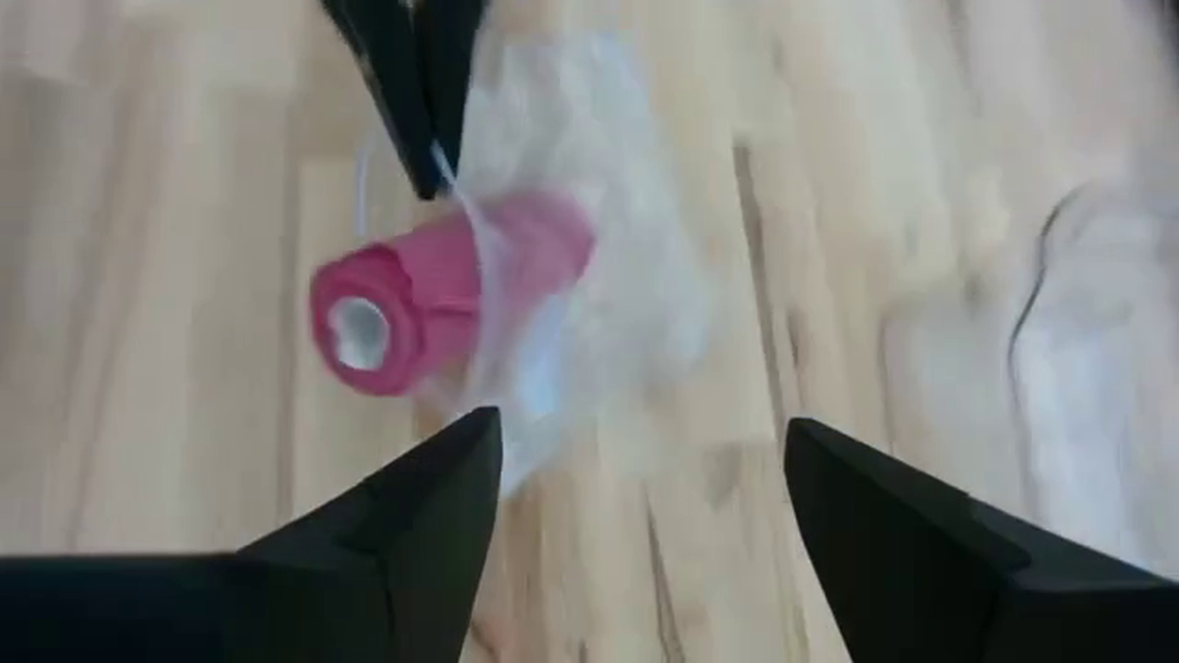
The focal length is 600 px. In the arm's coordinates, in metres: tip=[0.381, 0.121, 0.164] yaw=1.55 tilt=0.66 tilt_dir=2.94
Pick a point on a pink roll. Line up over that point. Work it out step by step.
Pink roll: at (395, 293)
Where the gripper would land: (561, 481)
Error right in the image ~ -0.057 m
Error up in the image ~ 0.041 m
Image right, in the arm's axes = (cos(yaw), sin(yaw)) = (cos(1.55), sin(1.55)) = (0.021, 1.000)
Image up, in the arm's axes = (-sin(yaw), cos(yaw)) = (-1.000, 0.021)
Move = error right * image right + error up * image up = -0.057 * (0.021, 1.000) + 0.041 * (-1.000, 0.021) = (-0.042, -0.056) m
New position = tip + move = (0.381, 0.121) + (-0.042, -0.056) = (0.339, 0.065) m
Distance to move = sqrt((-0.042)**2 + (-0.056)**2) = 0.070 m
Already lined up (within 0.02 m)? 0.070 >= 0.02, so no
